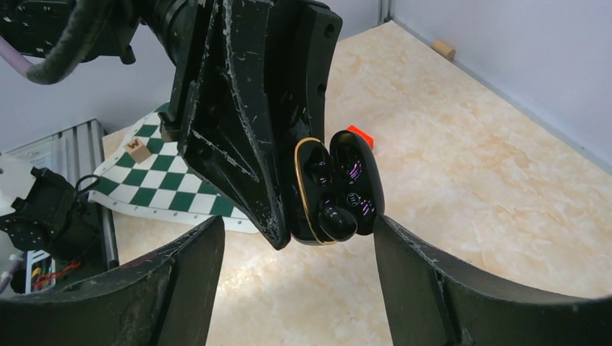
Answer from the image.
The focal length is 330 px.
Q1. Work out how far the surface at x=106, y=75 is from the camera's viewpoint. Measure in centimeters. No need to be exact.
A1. About 65 centimeters from the camera.

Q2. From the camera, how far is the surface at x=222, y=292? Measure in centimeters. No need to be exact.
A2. Maybe 44 centimeters.

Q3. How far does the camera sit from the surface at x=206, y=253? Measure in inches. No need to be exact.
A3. About 5 inches.

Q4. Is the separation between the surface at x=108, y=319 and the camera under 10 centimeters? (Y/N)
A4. Y

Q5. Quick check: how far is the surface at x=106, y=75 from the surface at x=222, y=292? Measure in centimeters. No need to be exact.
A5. About 50 centimeters, straight-line.

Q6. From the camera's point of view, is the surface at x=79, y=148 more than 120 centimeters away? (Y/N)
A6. N

